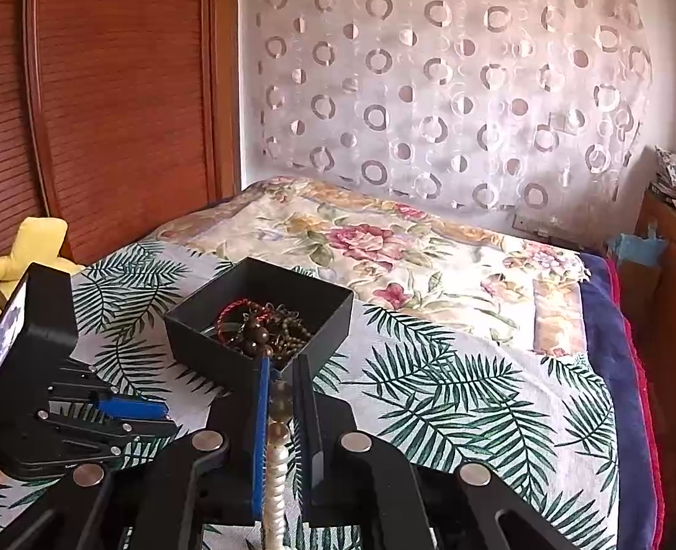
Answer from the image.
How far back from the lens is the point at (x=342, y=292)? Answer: I'd say 36.8 cm.
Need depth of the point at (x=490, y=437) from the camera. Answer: About 29.0 cm.
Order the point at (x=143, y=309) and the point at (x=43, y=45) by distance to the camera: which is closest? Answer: The point at (x=143, y=309) is closest.
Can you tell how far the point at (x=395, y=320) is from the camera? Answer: Roughly 42.5 cm from the viewpoint.
